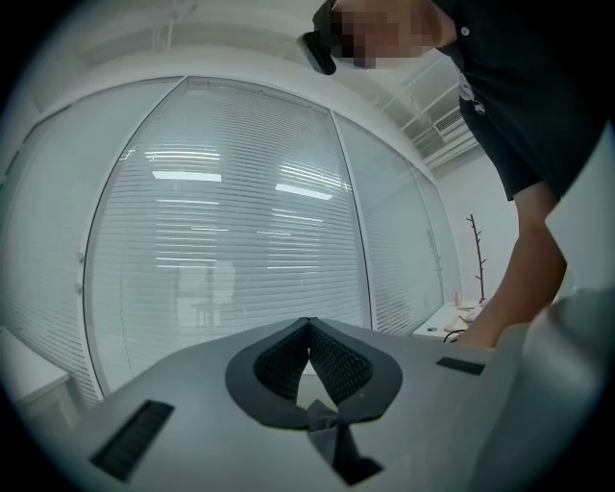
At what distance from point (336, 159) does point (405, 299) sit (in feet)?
2.97

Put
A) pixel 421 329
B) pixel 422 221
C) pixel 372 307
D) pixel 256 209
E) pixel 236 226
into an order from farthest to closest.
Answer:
pixel 422 221, pixel 421 329, pixel 372 307, pixel 256 209, pixel 236 226

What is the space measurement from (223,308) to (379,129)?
2.03 meters

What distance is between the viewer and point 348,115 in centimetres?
101.0

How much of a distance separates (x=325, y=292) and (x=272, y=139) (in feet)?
2.38

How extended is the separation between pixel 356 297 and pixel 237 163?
2.405 ft

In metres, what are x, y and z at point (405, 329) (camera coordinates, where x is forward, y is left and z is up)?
(0.687, -0.562, -0.476)

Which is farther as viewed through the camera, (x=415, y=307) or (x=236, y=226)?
(x=415, y=307)

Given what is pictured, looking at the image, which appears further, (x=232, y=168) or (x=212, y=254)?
(x=232, y=168)

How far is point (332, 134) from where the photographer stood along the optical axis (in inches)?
32.17

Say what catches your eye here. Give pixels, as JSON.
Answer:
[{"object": "window blinds", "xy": [241, 241]}]

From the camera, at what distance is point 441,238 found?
1.30 metres

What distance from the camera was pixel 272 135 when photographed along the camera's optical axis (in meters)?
0.60

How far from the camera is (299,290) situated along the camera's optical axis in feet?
1.60

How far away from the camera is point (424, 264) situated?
3.064ft

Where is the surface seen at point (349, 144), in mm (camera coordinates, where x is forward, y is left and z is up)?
(861, -276, 710)

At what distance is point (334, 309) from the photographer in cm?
52.7

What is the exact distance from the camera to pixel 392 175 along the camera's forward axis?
1038 millimetres
